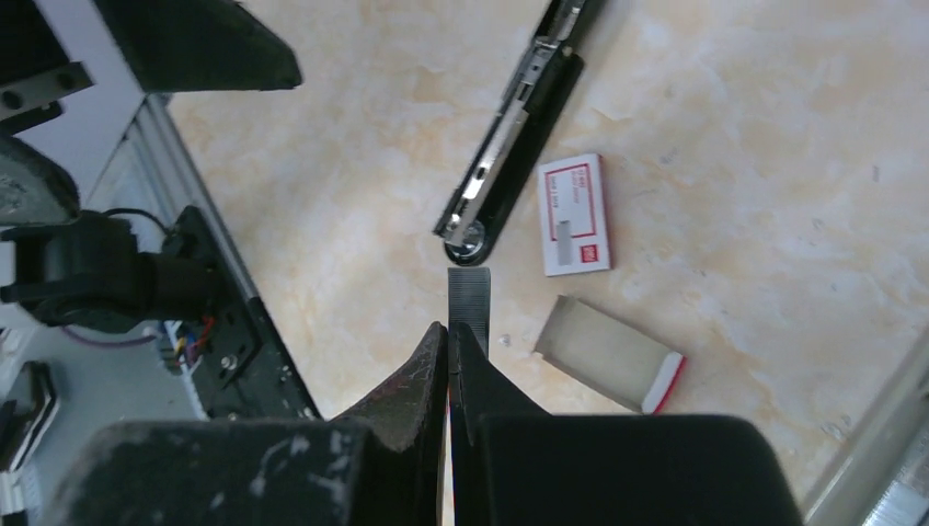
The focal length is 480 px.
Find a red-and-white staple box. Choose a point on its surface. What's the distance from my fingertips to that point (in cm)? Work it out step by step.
Where the fingertips would meet: pixel (452, 331), depth ~ 14.9 cm
Red-and-white staple box: pixel (575, 214), depth ~ 27.6 cm
Forward = object depth - fingertip depth = 27.6 - 14.9 = 12.7 cm
Right of the fingertips ~ 6.9 cm
Down from the fingertips ~ -5.1 cm
Distance = sqrt(forward**2 + right**2 + down**2) = sqrt(12.7**2 + 6.9**2 + (-5.1)**2) = 15.3 cm
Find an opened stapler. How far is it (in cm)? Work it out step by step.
Position in the image: (508, 143)
Edge pixels: (497, 115), (547, 141)
Size in pixels = sqrt((547 - 497)**2 + (141 - 115)**2) = 56 px
True size ~ 3.6 cm
Distance = focal length * true size / size in pixels = 480 * 3.6 / 56 = 30.9 cm
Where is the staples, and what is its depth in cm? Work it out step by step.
Position in the image: (469, 295)
Edge pixels: (448, 312), (490, 312)
Size in pixels = 490 - 448 = 42 px
True size ~ 1.3 cm
Distance = focal length * true size / size in pixels = 480 * 1.3 / 42 = 14.9 cm
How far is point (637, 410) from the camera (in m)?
0.253
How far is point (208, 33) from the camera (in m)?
0.161
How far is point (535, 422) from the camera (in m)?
0.034
